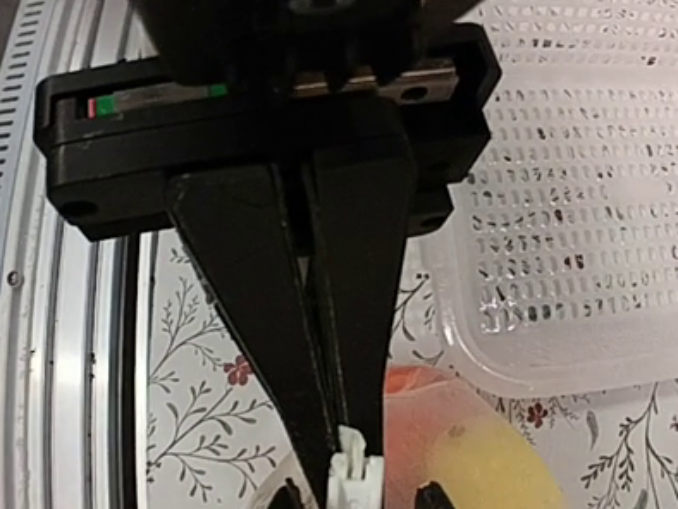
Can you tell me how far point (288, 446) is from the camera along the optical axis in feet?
1.102

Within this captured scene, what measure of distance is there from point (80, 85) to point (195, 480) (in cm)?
28.5

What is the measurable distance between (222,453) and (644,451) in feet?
0.871

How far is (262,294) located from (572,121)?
1.178 feet

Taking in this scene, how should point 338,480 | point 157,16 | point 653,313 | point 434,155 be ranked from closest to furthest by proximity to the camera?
1. point 157,16
2. point 338,480
3. point 434,155
4. point 653,313

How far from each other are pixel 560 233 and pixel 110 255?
29.8 cm

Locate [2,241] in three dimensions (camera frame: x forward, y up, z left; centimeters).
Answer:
(37.2, 0.5, 24.0)

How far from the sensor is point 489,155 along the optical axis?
1.272ft

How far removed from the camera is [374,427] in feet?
0.349

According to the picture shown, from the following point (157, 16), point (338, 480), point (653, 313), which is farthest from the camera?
point (653, 313)

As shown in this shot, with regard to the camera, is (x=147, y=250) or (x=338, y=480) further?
(x=147, y=250)

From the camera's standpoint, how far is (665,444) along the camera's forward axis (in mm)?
331

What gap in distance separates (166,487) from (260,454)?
63 millimetres

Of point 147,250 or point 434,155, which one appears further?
point 147,250

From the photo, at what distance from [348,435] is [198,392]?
261mm

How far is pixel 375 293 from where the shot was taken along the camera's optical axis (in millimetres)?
107

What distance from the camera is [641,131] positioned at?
1.298 feet

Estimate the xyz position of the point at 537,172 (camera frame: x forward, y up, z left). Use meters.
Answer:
(0.385, 0.055, -0.137)

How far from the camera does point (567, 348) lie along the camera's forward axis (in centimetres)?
35.1

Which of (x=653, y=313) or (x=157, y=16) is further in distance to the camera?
(x=653, y=313)

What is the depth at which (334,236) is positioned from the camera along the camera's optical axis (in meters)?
0.106

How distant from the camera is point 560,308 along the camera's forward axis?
35.9 cm

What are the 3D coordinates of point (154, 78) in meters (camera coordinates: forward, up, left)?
(0.107, 0.034, 0.036)
